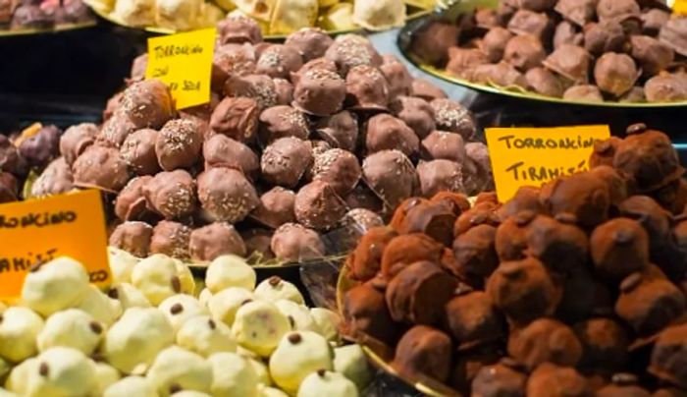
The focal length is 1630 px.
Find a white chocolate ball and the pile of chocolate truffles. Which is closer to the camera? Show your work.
White chocolate ball: at (137, 339), depth: about 65.6 cm
Pile of chocolate truffles: at (269, 149), depth: about 86.4 cm
Comparison: 65.6 < 86.4
Closer to the camera: white chocolate ball
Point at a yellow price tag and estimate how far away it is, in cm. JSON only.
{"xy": [539, 154], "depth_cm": 77.2}
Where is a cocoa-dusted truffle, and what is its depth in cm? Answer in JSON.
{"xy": [523, 290], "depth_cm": 63.6}
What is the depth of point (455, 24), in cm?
118.1
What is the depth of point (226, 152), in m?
0.85
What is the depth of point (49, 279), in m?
0.66
